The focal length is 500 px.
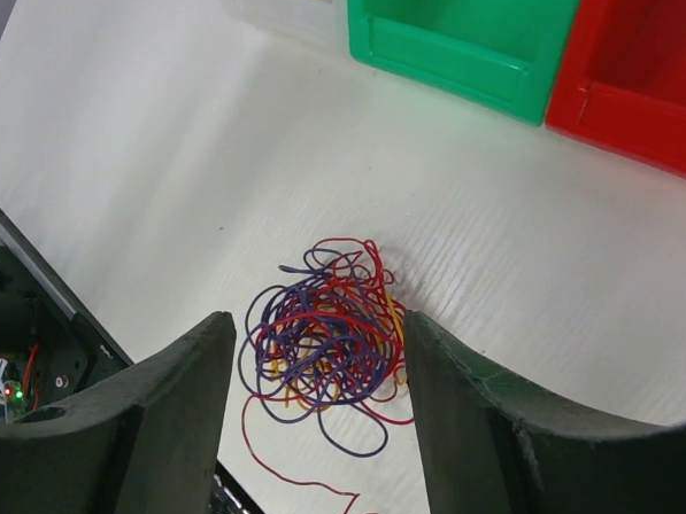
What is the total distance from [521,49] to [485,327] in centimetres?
15.4

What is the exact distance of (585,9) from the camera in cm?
20.0

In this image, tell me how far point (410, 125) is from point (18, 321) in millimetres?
372

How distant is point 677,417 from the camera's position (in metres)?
0.229

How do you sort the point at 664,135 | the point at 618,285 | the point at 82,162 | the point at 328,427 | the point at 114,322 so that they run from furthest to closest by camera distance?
the point at 82,162 → the point at 114,322 → the point at 328,427 → the point at 618,285 → the point at 664,135

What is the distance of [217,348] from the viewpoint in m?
0.125

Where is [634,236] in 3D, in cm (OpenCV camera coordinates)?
(14.1, -1.0, 24.5)

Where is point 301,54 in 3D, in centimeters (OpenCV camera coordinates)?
(-3.0, -14.4, 35.2)

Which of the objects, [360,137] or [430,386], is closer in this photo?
[430,386]

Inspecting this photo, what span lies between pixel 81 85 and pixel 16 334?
0.243 m

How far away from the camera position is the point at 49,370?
42.4 centimetres

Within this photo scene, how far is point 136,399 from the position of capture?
0.261 feet

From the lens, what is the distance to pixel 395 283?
0.298m

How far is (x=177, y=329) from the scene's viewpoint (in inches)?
14.78

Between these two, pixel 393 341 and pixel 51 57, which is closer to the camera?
pixel 393 341

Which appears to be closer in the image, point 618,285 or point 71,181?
point 618,285

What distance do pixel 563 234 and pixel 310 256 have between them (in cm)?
15.1

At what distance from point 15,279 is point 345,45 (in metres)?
0.393

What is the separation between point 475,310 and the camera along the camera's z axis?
0.903ft

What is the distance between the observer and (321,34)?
30.5 cm

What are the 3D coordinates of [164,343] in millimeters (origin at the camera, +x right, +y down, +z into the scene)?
(-139, 68, 380)

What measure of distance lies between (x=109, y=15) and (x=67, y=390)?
349 millimetres

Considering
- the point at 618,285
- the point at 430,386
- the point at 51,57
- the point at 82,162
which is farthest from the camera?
the point at 51,57
